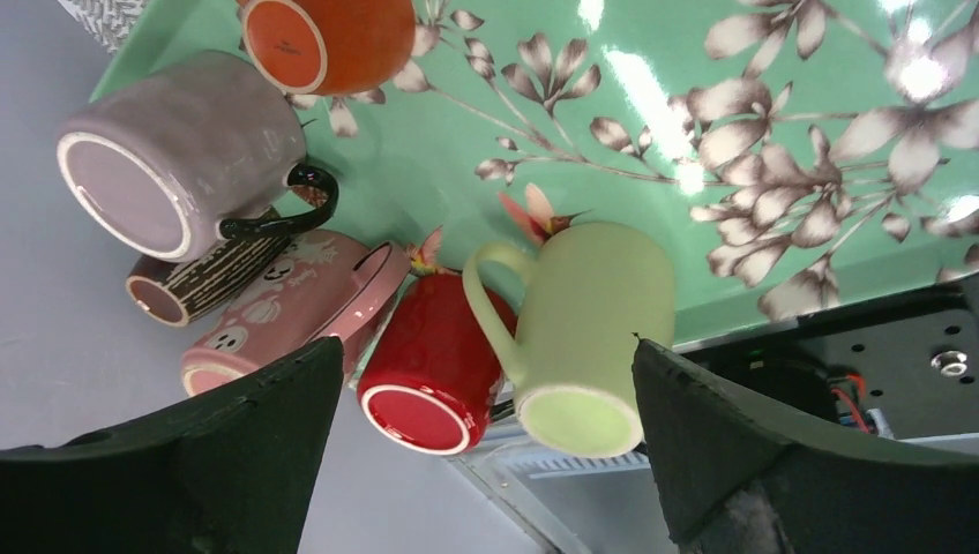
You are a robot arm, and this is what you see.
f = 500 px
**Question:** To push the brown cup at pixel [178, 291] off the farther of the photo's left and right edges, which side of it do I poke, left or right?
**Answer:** left

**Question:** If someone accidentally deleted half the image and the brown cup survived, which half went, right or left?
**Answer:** right

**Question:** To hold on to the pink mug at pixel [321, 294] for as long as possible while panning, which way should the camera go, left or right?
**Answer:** left

